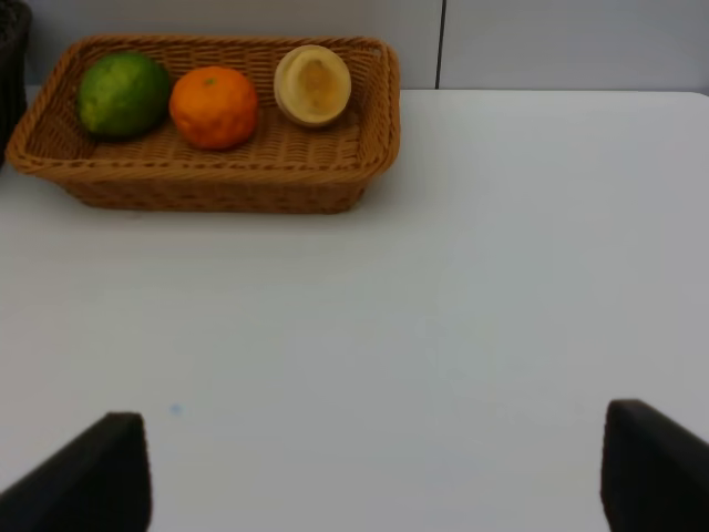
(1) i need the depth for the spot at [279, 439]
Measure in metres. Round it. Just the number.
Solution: 0.44
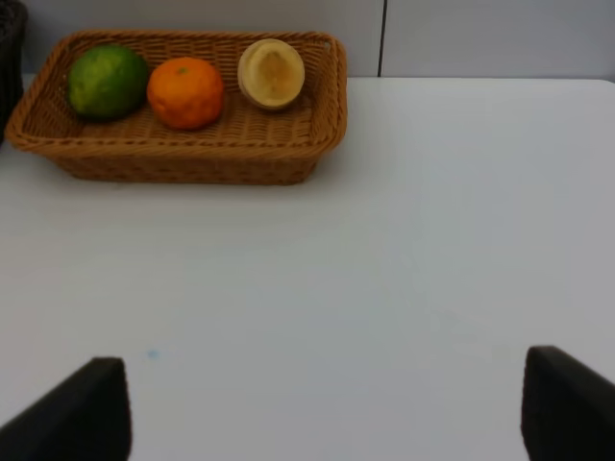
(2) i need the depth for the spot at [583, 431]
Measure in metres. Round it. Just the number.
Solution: 0.10
